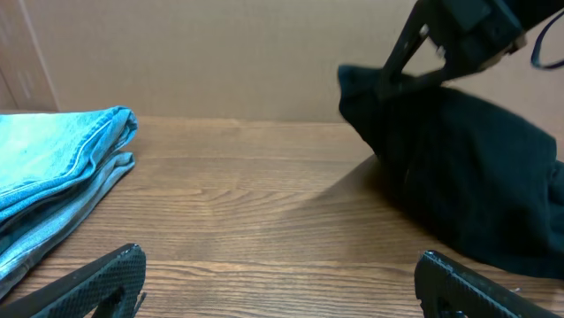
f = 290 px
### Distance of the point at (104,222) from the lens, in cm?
~33.2 centimetres

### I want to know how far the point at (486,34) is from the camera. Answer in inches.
~6.9 inches

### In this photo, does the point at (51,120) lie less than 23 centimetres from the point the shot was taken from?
no

